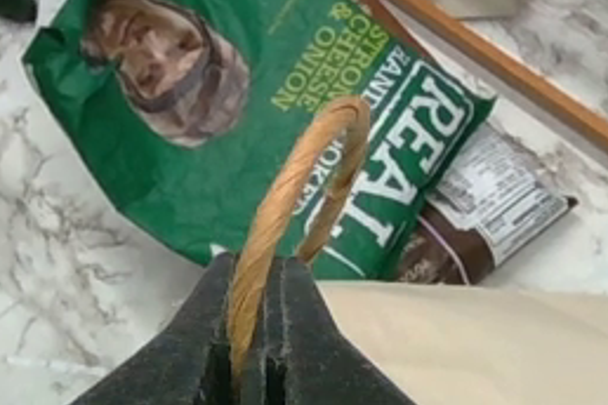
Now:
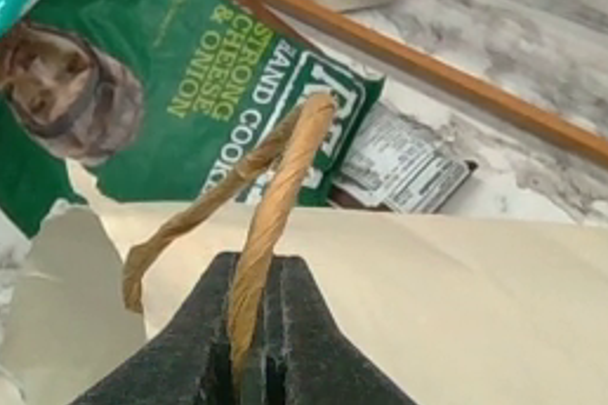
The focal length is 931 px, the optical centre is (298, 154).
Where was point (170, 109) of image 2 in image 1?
[274, 100]
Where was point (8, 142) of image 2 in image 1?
[111, 113]
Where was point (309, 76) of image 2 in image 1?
[419, 87]
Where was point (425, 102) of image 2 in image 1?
[534, 126]
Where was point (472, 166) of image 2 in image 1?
[572, 201]
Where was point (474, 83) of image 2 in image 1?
[588, 115]
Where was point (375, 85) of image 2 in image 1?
[486, 104]
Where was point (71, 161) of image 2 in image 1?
[170, 139]
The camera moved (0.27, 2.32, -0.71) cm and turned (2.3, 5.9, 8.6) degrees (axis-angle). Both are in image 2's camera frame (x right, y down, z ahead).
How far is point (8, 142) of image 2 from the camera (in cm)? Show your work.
Match in image 1: (111, 113)
Lens distortion: small
Without the rotation = (111, 113) rotated by (-2.3, -5.9, -8.6) degrees = (8, 186)
Shift in y = 186 - 142 = 44 px
Pixels from centre = 186 - 154 = 32 px
Depth = (focal length * move down - pixels from centre * move ahead) / shift = (931 * 2.32 - 32 * (-0.71)) / 44 = (2159.92 - (-22.72)) / 44 = 2182.64 / 44 = 49.6 cm
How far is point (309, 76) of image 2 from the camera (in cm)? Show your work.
Match in image 1: (419, 87)
Lens distortion: small
Without the rotation = (419, 87) rotated by (-2.3, -5.9, -8.6) degrees = (314, 115)
Shift in y = 115 - 76 = 39 px
Pixels from centre = 115 - 154 = -39 px
Depth = (focal length * move down - pixels from centre * move ahead) / shift = (931 * 2.32 - (-39) * (-0.71)) / 39 = (2159.92 - 27.69) / 39 = 2132.23 / 39 = 54.7 cm
